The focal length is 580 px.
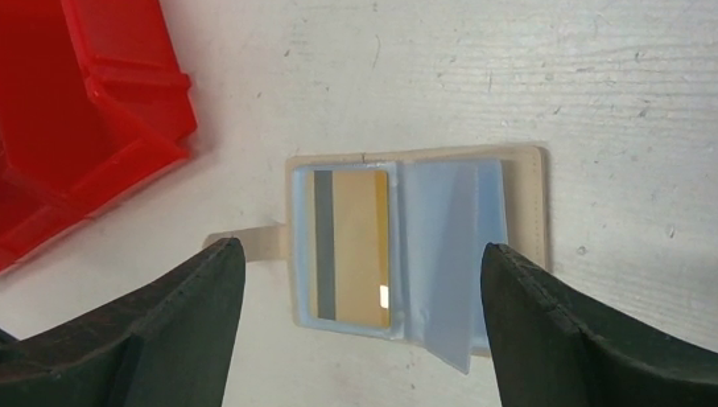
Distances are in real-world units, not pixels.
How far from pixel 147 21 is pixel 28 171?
132 mm

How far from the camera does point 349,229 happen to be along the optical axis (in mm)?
323

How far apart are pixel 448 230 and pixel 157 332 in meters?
0.21

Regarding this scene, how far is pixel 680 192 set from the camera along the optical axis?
0.23 m

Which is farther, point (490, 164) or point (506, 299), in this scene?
point (490, 164)

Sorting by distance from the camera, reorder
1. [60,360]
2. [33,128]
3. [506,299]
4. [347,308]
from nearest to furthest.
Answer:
[60,360] → [506,299] → [347,308] → [33,128]

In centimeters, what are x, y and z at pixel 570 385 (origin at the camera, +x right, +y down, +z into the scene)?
(3.1, 2.7, 8.4)

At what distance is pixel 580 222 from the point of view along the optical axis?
10.20 inches

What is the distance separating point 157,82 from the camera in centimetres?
36.9

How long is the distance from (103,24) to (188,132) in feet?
0.28

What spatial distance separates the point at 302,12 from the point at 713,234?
0.24m

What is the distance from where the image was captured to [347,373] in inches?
13.53

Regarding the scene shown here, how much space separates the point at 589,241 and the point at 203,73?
0.887ft

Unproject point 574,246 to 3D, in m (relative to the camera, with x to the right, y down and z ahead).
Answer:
(0.099, 0.020, 0.262)

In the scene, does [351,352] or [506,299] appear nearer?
[506,299]

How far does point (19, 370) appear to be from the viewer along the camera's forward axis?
6.6cm

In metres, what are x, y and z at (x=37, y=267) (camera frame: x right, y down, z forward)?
(-0.302, 0.060, 0.544)

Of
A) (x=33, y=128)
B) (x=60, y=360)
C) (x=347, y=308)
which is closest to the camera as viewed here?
(x=60, y=360)

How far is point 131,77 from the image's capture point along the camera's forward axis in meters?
0.35

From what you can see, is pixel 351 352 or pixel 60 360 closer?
pixel 60 360

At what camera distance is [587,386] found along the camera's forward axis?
0.257 ft

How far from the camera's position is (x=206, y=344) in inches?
4.57
